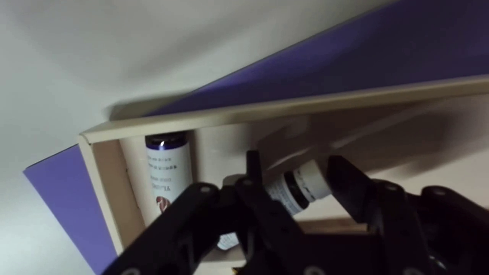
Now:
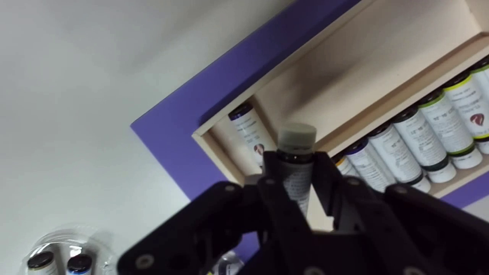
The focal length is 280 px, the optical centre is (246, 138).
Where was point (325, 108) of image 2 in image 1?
hidden
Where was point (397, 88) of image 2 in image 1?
hidden
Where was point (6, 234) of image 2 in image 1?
out of view
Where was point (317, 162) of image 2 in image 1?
on the gripper
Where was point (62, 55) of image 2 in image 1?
out of view
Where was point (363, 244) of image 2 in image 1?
on the gripper
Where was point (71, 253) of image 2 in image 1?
out of view
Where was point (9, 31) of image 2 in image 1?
out of view
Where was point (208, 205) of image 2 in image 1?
on the gripper
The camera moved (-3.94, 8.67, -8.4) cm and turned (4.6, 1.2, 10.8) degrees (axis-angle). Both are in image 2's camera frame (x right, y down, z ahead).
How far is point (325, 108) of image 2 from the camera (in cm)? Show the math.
In image 1: hidden, so can't triangulate
Depth ≈ 26.3 cm
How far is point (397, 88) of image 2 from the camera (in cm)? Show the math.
In image 1: hidden, so can't triangulate
Depth ≈ 25.5 cm
